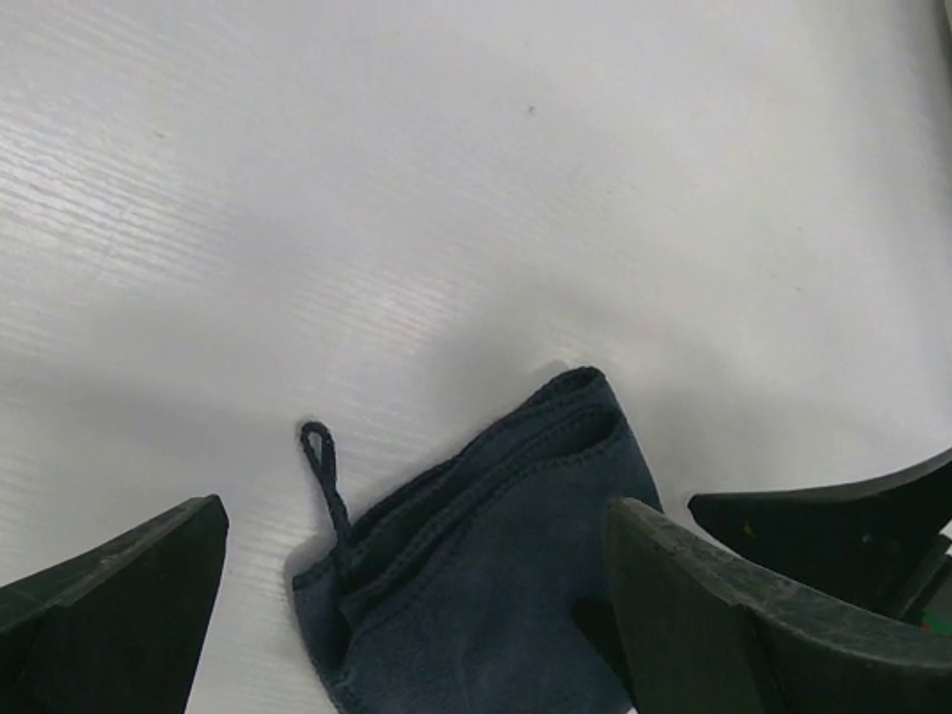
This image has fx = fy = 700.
- How far do the fingertips need to slide left or right to match up with the cloth at pixel (460, 674)? (Unit: millimeters) Roughly is fine. Write numbers in words.
- Right: fourteen millimetres
- Estimate depth: the cloth at pixel (460, 674). (Unit: millimeters) Roughly is fine. Write numbers in words.
- Two hundred sixty-four millimetres
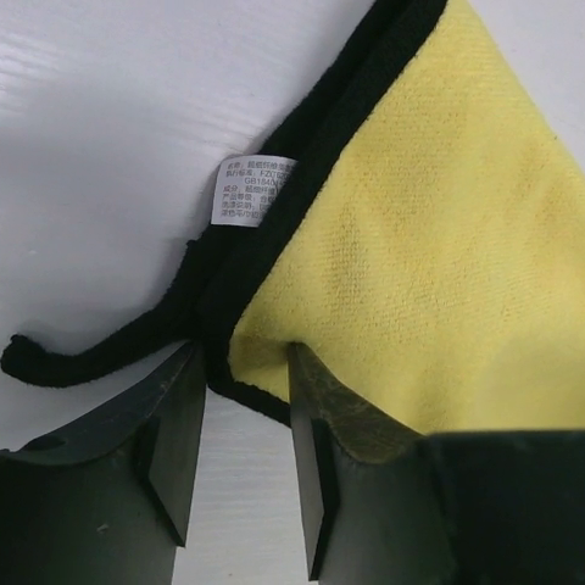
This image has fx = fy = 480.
- How far do the fingertips need to slide left or right to match up with the yellow towel at pixel (455, 271)? (Unit: millimeters) Roughly is fine. Write numbers in words.
- Right: seventy-one millimetres
- Estimate depth: the yellow towel at pixel (455, 271). (Unit: millimeters) Roughly is fine. Write numbers in words.
- One hundred sixty-two millimetres
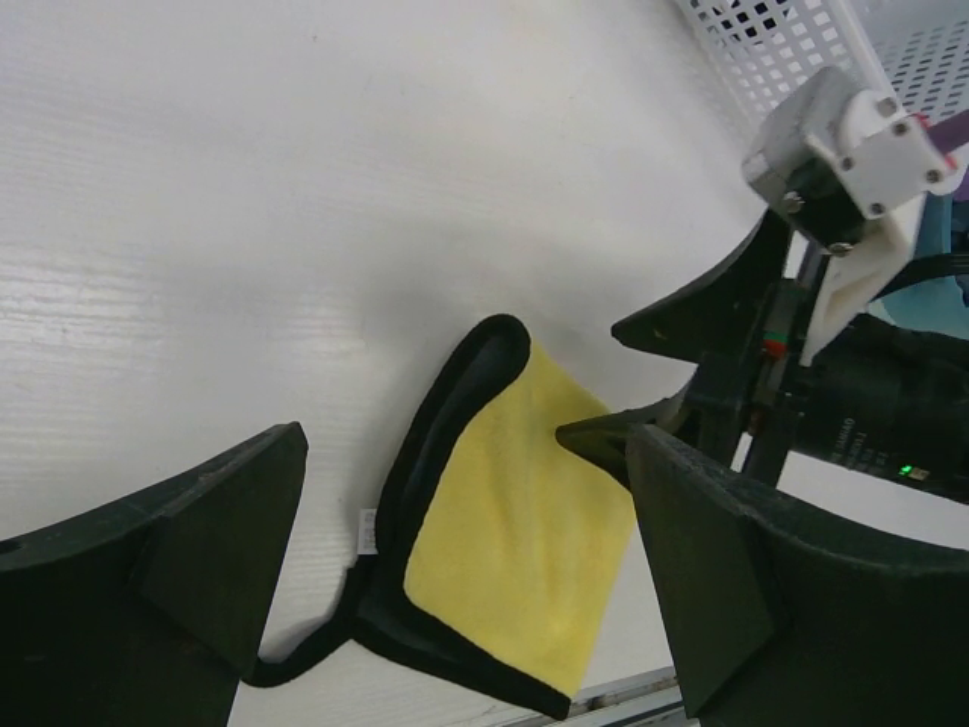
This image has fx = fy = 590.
- How far do the fingertips need to slide left or right to match up with the white slotted basket at pixel (765, 46)? (Unit: millimeters) Roughly is fine. Write numbers in words.
- Right: one hundred seventy-seven millimetres
- Estimate depth: the white slotted basket at pixel (765, 46). (Unit: millimeters) Roughly is fine. Write numbers in words.
- Three hundred sixty millimetres
